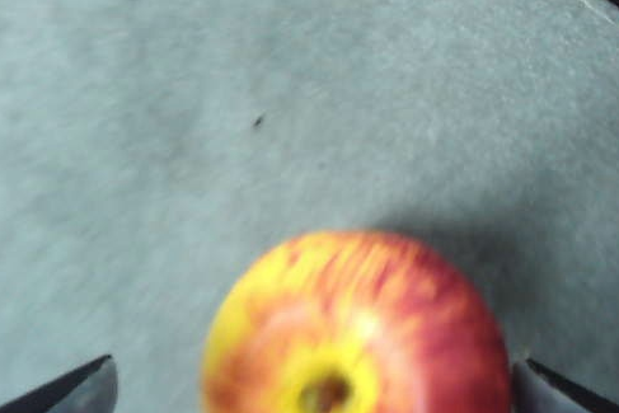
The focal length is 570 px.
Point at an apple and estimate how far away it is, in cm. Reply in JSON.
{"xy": [355, 370], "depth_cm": 11.5}
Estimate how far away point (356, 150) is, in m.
0.18
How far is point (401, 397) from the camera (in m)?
0.11
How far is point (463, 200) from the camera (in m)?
0.18
